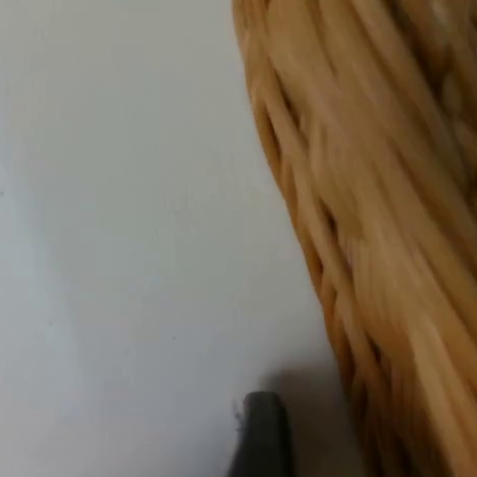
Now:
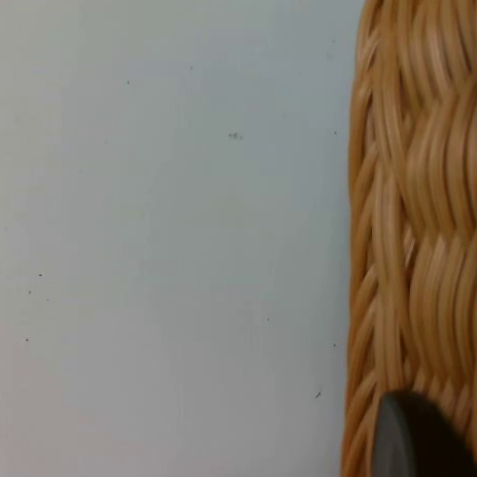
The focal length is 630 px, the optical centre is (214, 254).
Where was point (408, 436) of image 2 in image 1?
on the gripper
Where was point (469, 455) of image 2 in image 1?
on the gripper
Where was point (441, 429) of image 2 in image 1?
on the gripper
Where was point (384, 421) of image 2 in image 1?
on the gripper
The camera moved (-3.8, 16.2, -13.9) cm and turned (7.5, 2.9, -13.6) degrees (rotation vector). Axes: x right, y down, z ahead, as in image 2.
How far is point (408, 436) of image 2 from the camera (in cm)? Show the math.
Match in image 1: it moves with the camera, so can't triangulate
Depth by eye ≈ 9.7 cm
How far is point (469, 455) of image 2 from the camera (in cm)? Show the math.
Match in image 1: it moves with the camera, so can't triangulate
Depth by eye ≈ 9.2 cm
